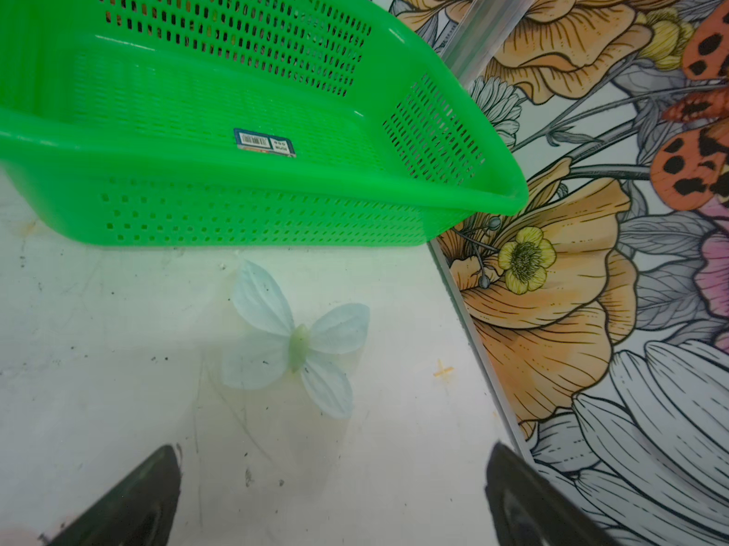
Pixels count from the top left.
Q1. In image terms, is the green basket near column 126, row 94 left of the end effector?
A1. Yes.

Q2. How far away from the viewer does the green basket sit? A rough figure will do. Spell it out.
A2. Twenty-four centimetres.

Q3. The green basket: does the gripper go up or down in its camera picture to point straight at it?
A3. Up.

